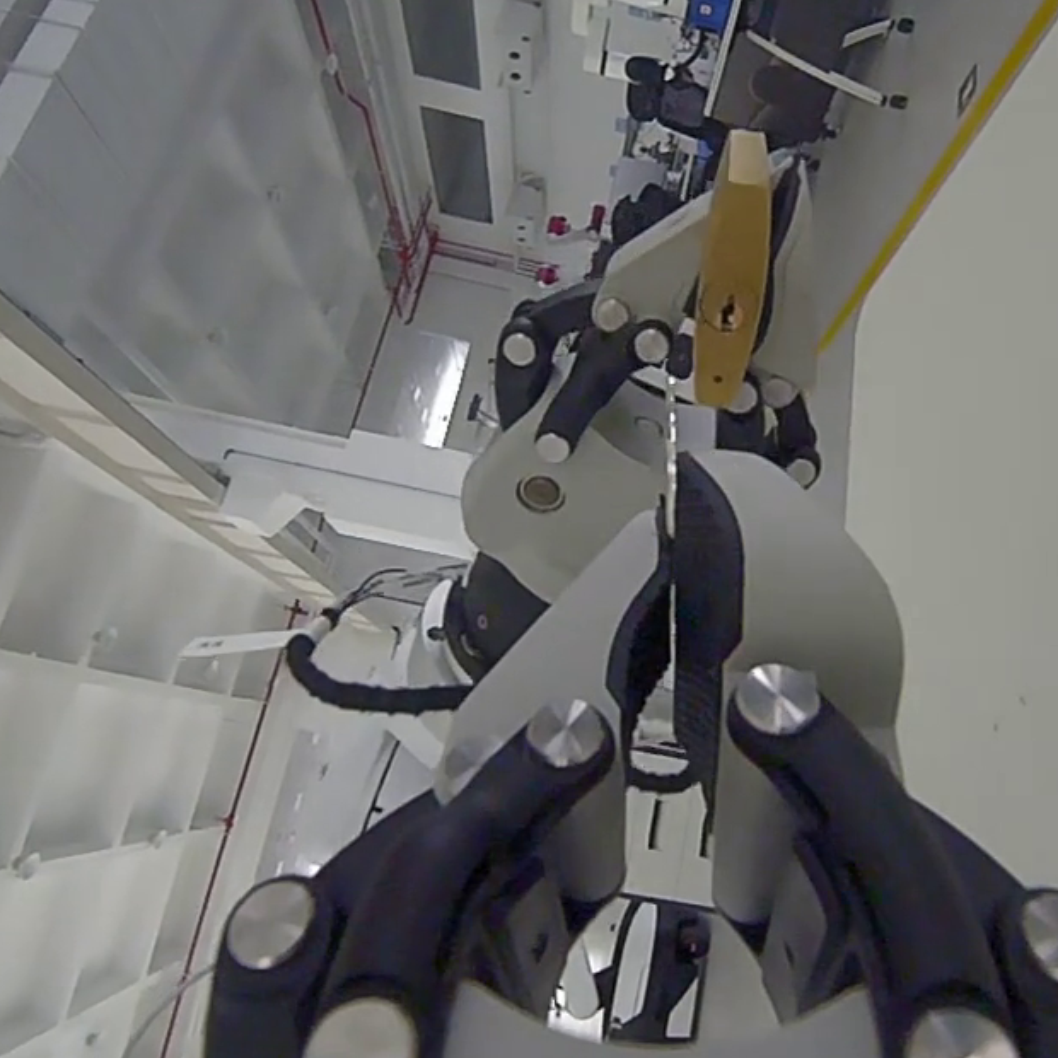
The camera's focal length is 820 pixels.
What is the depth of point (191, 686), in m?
5.27
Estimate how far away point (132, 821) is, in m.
4.79
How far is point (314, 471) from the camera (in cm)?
430.5
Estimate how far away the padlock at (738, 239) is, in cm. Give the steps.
Physical span ≈ 5.4 cm
Edges: (719, 408), (751, 132)
Span in pixels = √((751 - 719)² + (408 - 132)²) = 278 px
Distance = focal length × physical span / span in pixels = 820 × 5.4 / 278 = 15.9 cm
